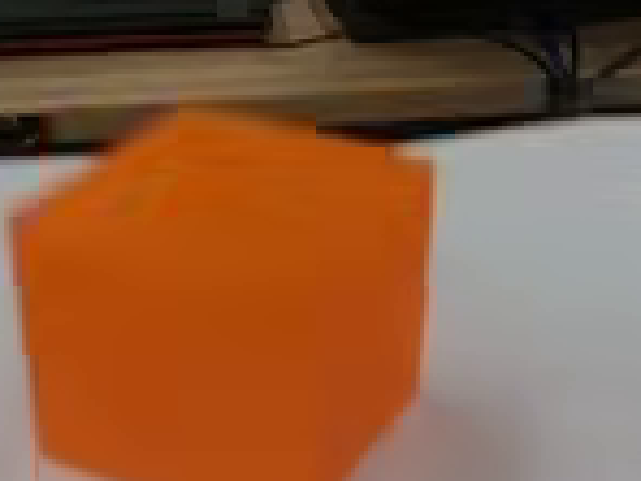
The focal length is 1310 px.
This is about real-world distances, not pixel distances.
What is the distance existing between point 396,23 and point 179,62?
0.585 feet

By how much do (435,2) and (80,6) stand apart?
283 mm

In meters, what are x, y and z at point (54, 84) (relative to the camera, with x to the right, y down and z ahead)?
(-0.200, -0.117, 1.039)

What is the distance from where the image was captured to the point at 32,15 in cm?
108.1

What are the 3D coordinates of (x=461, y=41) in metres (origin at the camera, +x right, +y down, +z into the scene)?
(0.117, -0.166, 1.097)

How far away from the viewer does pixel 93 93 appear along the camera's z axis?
1.025 meters

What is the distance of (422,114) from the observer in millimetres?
1037

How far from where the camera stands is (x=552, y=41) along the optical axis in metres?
1.093

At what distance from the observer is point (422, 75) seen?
3.403ft

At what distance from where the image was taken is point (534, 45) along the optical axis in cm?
108.5

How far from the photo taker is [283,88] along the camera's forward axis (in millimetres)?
1023

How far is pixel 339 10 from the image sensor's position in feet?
3.703

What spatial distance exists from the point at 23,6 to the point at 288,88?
232 millimetres

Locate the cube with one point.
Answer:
(223,314)

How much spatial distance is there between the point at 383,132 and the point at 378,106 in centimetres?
2.6
